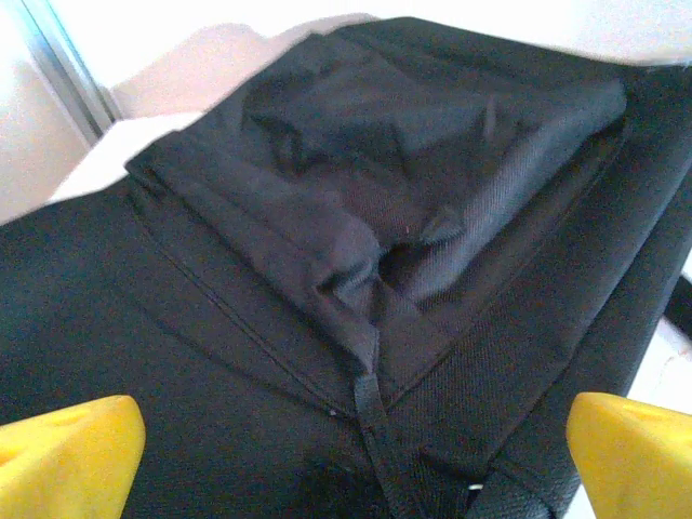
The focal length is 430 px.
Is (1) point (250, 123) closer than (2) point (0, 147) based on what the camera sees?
Yes

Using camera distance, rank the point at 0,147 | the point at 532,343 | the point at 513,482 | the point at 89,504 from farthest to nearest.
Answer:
1. the point at 0,147
2. the point at 532,343
3. the point at 513,482
4. the point at 89,504

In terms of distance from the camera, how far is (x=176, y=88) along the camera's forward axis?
0.452 metres

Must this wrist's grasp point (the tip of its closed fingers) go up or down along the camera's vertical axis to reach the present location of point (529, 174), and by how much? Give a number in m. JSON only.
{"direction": "up", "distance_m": 0.070}

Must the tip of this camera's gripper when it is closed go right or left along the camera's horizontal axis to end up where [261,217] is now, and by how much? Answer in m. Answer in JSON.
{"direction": "left", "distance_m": 0.042}

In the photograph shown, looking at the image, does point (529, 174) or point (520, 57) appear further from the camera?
point (520, 57)

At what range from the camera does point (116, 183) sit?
0.935ft

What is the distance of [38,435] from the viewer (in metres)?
0.073

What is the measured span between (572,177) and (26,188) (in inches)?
16.82

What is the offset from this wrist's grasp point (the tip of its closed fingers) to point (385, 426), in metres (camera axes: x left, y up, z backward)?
(-0.011, -0.020, -0.044)

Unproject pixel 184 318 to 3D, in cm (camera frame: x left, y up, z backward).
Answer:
(7.7, -2.8, -20.1)

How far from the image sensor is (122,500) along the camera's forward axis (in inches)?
3.47

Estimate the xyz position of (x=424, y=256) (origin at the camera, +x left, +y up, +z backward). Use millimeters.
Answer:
(-32, 1, -173)

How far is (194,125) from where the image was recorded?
0.280 meters

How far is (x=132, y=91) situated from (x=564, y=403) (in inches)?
19.63

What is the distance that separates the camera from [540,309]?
153mm

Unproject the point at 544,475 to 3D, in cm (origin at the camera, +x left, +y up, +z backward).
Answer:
(-5.2, -5.7, -11.1)

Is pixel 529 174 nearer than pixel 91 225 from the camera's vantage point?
Yes

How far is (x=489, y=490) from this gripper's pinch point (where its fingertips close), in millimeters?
49

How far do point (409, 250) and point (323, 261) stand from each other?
37mm

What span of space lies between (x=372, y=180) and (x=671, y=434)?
16.3 centimetres

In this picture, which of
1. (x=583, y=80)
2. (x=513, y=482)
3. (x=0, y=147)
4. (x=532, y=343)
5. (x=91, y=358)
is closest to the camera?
(x=513, y=482)

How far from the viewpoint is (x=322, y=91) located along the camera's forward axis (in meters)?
0.244

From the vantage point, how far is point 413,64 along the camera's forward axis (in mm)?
290

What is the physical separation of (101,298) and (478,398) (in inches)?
7.44

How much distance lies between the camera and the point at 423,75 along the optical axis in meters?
0.279

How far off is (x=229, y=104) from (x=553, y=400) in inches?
10.19
